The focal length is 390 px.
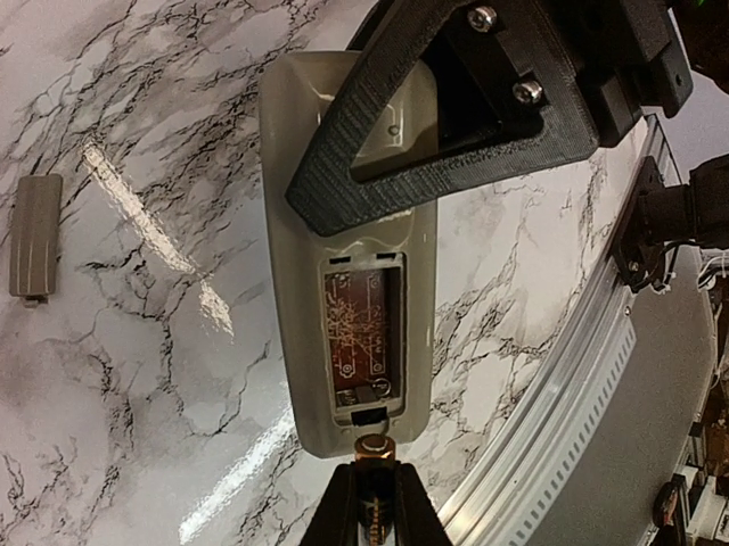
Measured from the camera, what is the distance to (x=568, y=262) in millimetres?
294

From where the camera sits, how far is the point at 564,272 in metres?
0.29

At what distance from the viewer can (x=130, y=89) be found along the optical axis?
0.15 meters

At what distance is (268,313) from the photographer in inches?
7.11

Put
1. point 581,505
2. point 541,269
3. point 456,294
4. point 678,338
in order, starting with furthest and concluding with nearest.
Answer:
point 678,338
point 581,505
point 541,269
point 456,294

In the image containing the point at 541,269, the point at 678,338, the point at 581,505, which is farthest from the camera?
the point at 678,338

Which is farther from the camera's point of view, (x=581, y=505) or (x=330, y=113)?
(x=581, y=505)

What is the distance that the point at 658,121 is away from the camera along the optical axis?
44.6 cm

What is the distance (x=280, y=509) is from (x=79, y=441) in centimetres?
10.9

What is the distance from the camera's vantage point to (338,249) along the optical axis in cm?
10.0

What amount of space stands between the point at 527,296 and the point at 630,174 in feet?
0.84

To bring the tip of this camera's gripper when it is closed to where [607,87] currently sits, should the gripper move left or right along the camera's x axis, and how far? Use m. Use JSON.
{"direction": "right", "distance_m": 0.058}

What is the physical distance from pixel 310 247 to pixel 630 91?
97mm

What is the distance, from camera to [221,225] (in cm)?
17.1

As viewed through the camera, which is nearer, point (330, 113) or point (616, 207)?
point (330, 113)

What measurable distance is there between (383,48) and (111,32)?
0.570 ft

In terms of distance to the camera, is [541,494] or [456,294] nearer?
[456,294]

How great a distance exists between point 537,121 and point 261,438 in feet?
0.58

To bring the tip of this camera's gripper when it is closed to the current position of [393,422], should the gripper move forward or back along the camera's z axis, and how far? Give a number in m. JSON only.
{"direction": "forward", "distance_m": 0.031}

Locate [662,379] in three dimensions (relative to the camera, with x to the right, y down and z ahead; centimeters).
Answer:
(39.2, 13.3, 40.5)

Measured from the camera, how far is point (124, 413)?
0.14m

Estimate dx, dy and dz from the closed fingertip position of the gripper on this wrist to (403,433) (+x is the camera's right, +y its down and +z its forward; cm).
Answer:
(1.0, 0.1, 3.4)

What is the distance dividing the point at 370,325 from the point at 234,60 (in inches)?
6.30

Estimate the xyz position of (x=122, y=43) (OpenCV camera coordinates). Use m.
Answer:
(-0.129, -0.123, 0.144)

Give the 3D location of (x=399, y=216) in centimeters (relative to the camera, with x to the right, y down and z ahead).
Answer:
(0.7, -1.7, 10.1)

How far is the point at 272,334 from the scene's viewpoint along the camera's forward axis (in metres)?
0.18

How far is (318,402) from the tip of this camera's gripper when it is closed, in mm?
32
